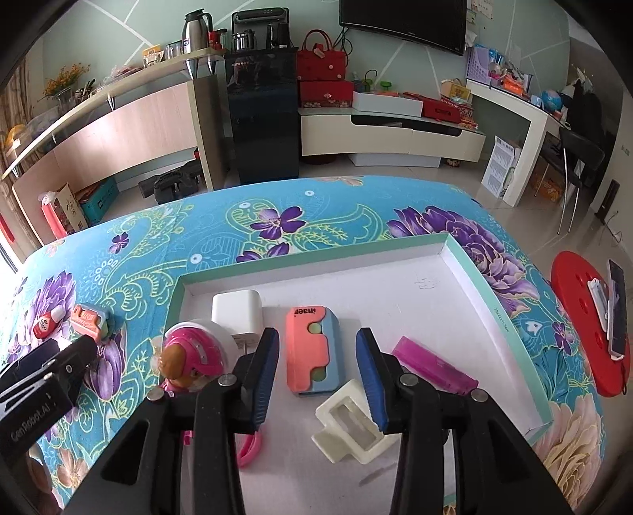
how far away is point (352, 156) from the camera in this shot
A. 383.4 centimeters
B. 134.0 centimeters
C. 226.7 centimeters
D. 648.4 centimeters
B
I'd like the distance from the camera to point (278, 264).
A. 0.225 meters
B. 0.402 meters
A
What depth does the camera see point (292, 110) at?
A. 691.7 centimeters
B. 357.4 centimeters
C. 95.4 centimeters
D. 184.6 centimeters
C
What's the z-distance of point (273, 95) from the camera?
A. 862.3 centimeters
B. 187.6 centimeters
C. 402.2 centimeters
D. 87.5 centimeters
D
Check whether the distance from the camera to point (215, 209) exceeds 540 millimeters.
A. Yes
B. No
B
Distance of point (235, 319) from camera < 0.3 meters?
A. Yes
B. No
A
